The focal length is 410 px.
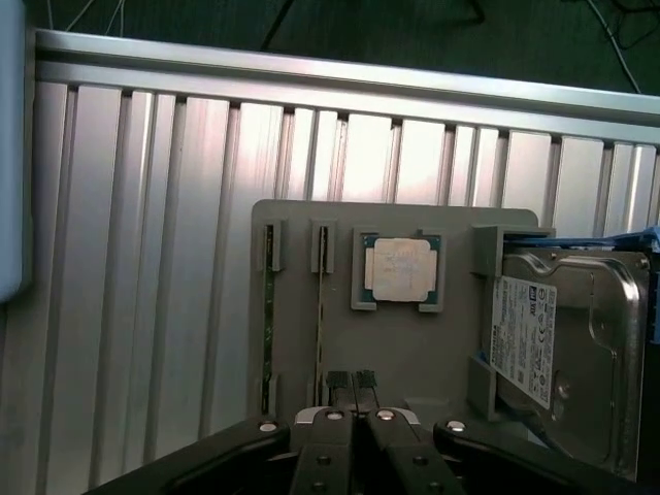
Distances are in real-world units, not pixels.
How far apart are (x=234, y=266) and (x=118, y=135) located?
129 mm

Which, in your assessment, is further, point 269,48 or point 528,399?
point 269,48

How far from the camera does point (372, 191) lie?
298 mm

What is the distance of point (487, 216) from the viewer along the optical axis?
0.294 meters

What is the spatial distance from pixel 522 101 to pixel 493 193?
0.071 meters

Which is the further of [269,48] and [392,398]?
[269,48]

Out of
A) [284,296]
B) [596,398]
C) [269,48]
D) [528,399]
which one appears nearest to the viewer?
[596,398]

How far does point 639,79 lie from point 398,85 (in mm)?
1218

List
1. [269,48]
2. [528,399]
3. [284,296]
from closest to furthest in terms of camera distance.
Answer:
[528,399] < [284,296] < [269,48]

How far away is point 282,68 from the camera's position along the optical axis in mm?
294

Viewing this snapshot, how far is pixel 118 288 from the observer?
299 millimetres

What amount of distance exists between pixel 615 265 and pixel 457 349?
14.9 cm

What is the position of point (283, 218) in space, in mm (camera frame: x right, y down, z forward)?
(-33, -25, 292)

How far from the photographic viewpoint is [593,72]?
111.6cm

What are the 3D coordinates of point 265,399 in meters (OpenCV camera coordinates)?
(-0.043, 0.100, 0.277)

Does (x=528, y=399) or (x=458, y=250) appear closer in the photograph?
(x=528, y=399)

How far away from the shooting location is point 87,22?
1.103 metres

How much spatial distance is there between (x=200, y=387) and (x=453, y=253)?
0.689ft

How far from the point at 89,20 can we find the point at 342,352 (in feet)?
4.162

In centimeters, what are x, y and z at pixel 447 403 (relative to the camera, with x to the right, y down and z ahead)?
(8.6, 10.9, 29.3)

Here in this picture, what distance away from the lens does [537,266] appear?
21.9cm

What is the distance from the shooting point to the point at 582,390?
175 millimetres

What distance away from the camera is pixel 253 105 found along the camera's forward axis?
0.297m
